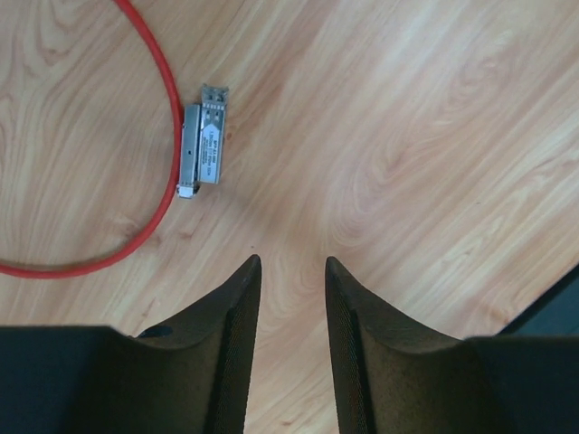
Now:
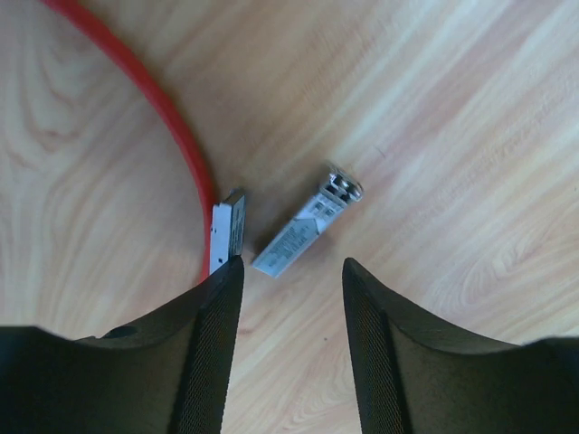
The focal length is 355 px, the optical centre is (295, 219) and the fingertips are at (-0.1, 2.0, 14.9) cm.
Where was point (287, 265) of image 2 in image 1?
[218, 169]
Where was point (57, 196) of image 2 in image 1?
[51, 100]
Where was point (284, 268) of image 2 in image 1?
[217, 173]
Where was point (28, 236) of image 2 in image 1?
[26, 134]
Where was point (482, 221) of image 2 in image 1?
[352, 129]
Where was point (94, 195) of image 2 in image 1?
[76, 99]
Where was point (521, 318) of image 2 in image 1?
[411, 229]
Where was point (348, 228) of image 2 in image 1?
[256, 133]
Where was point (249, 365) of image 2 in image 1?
[193, 274]
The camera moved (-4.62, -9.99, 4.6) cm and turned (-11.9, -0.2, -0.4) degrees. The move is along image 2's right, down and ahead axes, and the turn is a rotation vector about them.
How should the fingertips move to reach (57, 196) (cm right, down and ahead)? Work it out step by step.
Match in image 1: (51, 100)
Lens distortion: small
Without the rotation = (51, 100) rotated by (11.9, 0.2, 0.4) degrees = (30, 9)
Disparity in y = 9 - 196 = -187 px
Pixels from centre = 9 - 219 = -210 px
Depth = (focal length · move down - pixels from centre · move ahead) / disparity = (355 · (-9.99) - (-210) · 4.6) / (-187) = (-3546.45 - (-966)) / (-187) = -2580.45 / (-187) = 13.8 cm
Right of the camera = (x - centre x) · depth / focal length = (57 - 295) · 13.8 / 355 = -9.3 cm
Down from the camera = (y - centre y) · depth / focal length = (196 - 219) · 13.8 / 355 = -0.9 cm
From the fingertips = (right, down, depth) - fingertips = (-9.3, -0.9, 13.8) - (-0.1, 2.0, 14.9) = (-9.2, -2.9, -1.1) cm
Between the fingers? no
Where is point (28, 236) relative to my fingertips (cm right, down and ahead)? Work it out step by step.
Match in image 1: (26, 134)
Lens distortion: small
Without the rotation = (26, 134) rotated by (11.9, 0.2, 0.4) degrees = (8, 49)
Disparity in y = 49 - 236 = -187 px
Pixels from centre = 49 - 219 = -170 px
Depth = (focal length · move down - pixels from centre · move ahead) / disparity = (355 · (-9.99) - (-170) · 4.6) / (-187) = (-3546.45 - (-782)) / (-187) = -2764.45 / (-187) = 14.8 cm
Right of the camera ≈ -11.3 cm
Down from the camera ≈ 0.7 cm
From the fingertips = (right, down, depth) - fingertips = (-11.3, 0.7, 14.8) - (-0.1, 2.0, 14.9) = (-11.2, -1.3, -0.1) cm
Between the fingers? no
